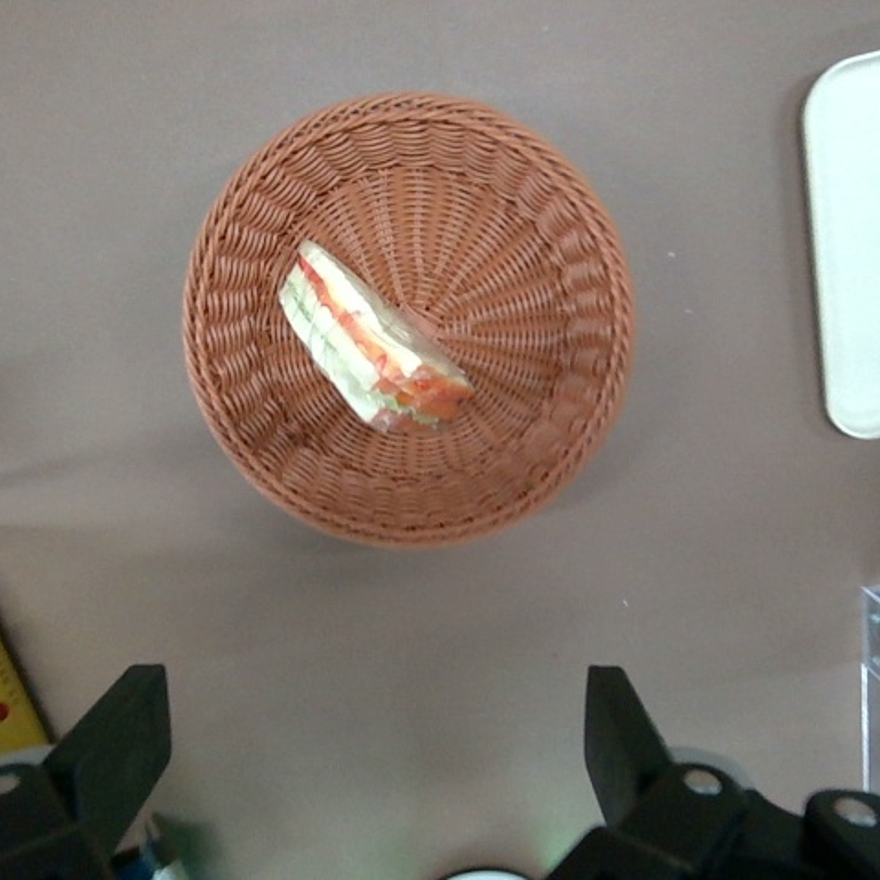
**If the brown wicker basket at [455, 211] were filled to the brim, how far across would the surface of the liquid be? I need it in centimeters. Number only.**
27.5

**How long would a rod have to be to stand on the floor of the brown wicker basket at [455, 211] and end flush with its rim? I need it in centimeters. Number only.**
4.1

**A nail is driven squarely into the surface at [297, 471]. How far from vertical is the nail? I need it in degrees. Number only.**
62

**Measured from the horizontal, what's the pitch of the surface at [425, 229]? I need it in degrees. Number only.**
2

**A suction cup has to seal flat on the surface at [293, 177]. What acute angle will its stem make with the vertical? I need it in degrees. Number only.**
57

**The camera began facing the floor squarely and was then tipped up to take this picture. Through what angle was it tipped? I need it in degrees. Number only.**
15

